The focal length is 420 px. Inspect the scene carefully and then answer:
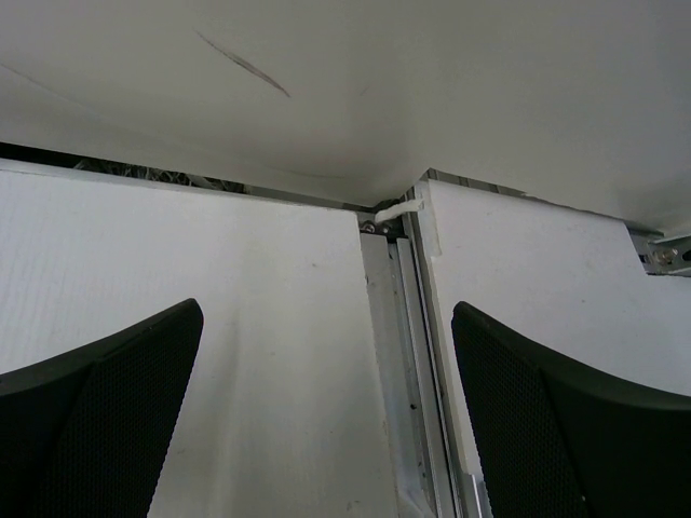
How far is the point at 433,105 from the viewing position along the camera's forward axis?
0.242m

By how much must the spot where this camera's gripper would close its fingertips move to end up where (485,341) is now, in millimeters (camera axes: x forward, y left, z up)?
(-30, -46, -5)

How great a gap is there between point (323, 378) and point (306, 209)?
0.106 metres

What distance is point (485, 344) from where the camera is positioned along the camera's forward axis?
119mm

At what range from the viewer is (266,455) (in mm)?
196

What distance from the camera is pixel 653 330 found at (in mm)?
341

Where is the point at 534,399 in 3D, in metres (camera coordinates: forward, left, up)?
(0.089, -0.040, -0.028)

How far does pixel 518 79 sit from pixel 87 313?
24.9 centimetres

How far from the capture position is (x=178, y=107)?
23.1 centimetres

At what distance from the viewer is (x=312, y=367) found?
0.738 feet

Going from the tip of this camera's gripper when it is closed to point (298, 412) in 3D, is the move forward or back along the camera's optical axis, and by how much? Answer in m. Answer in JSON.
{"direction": "forward", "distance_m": 0.062}

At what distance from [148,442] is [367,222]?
0.228 m

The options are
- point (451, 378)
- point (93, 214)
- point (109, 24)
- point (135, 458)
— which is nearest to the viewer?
point (135, 458)

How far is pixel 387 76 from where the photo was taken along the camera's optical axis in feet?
0.726

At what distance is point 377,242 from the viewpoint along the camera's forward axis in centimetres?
30.2

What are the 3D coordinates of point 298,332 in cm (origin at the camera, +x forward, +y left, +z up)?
(23.1, 2.6, -3.7)

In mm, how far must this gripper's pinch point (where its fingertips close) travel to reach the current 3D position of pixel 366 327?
103

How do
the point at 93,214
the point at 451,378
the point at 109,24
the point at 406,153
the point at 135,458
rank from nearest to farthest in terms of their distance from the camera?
the point at 135,458 → the point at 109,24 → the point at 93,214 → the point at 451,378 → the point at 406,153

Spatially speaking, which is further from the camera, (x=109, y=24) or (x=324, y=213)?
(x=324, y=213)

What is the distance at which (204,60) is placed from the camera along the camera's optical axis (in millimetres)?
206

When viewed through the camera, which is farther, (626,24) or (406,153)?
(406,153)

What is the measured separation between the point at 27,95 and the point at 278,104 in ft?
0.420

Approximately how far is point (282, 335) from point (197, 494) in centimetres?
8.3

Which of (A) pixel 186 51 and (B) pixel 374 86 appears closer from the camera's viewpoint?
(A) pixel 186 51

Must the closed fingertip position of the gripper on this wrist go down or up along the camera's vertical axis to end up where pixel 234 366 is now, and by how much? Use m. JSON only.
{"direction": "down", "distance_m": 0.033}

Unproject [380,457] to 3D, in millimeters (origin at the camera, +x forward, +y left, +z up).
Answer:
(217, -18, -99)

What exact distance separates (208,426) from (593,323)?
28.0cm
